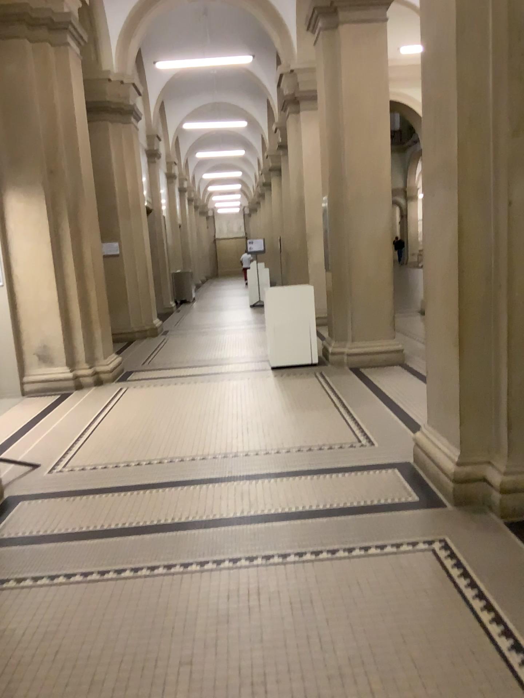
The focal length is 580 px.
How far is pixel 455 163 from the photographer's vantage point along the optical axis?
310 centimetres

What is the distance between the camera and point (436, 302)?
3.45m

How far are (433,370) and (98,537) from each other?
86.6 inches

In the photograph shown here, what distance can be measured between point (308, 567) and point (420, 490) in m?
1.05

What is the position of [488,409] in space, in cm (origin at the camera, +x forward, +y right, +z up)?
(320, 125, -34)

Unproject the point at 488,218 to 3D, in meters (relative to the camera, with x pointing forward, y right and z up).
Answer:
(3.01, 1.17, 0.67)

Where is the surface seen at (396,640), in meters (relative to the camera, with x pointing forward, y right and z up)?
(2.17, 0.50, -1.10)

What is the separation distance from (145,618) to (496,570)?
1.55 meters

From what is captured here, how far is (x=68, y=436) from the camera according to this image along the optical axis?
4922 millimetres

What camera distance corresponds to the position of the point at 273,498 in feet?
11.4

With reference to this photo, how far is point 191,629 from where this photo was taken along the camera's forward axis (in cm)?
231

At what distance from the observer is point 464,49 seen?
2924mm

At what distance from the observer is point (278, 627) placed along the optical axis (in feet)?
7.51

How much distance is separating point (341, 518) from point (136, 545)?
110 centimetres

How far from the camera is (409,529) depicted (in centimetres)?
299

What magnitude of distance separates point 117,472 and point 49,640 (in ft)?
5.93

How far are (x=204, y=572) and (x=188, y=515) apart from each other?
2.06 ft

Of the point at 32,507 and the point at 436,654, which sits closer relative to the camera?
the point at 436,654

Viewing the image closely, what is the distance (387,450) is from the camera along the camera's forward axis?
414cm
